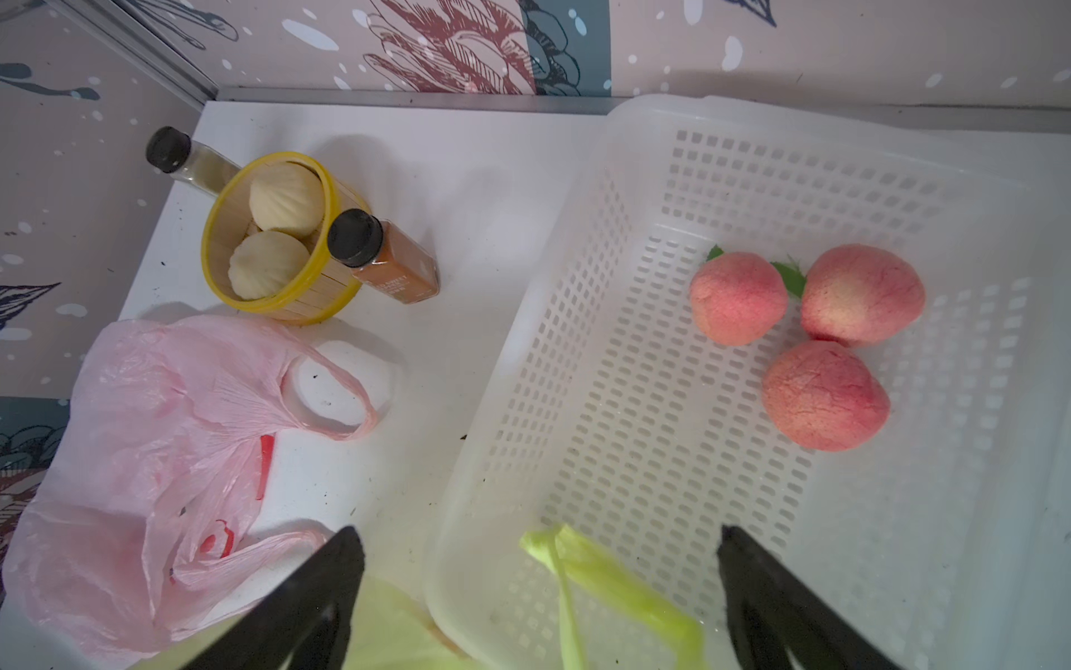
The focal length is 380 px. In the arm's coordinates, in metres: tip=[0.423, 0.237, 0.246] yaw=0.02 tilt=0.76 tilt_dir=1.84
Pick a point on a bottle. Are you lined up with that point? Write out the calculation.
Bottle: at (388, 261)
Where the gripper would land if lowered straight down: (603, 472)
Offset right in the image ≈ -0.164 m
Offset up in the image ≈ 0.155 m
Image right, in the arm's axes = (cos(yaw), sin(yaw)) = (cos(0.02), sin(0.02)) = (1.000, 0.020)
Image up, in the arm's axes = (-sin(yaw), cos(yaw)) = (-0.020, 1.000)
Move = offset right * image right + offset up * image up = -0.164 * (1.000, 0.020) + 0.155 * (-0.020, 1.000) = (-0.167, 0.152) m
New position = tip + move = (0.423, 0.237) + (-0.167, 0.152) = (0.256, 0.389) m
Distance to move = sqrt((-0.167)^2 + 0.152^2) = 0.226 m
Lined up (within 0.02 m)? 0.226 >= 0.02, so no
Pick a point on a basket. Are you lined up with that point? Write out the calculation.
Basket: at (321, 289)
Where the gripper would land if lowered straight down: (603, 472)
Offset right in the image ≈ -0.272 m
Offset up in the image ≈ 0.158 m
Image right, in the arm's axes = (cos(yaw), sin(yaw)) = (cos(0.02), sin(0.02)) = (1.000, 0.020)
Image up, in the arm's axes = (-sin(yaw), cos(yaw)) = (-0.020, 1.000)
Move = offset right * image right + offset up * image up = -0.272 * (1.000, 0.020) + 0.158 * (-0.020, 1.000) = (-0.275, 0.153) m
New position = tip + move = (0.423, 0.237) + (-0.275, 0.153) = (0.148, 0.390) m
Distance to move = sqrt((-0.275)^2 + 0.153^2) = 0.315 m
Lined up (within 0.02 m)? 0.315 >= 0.02, so no
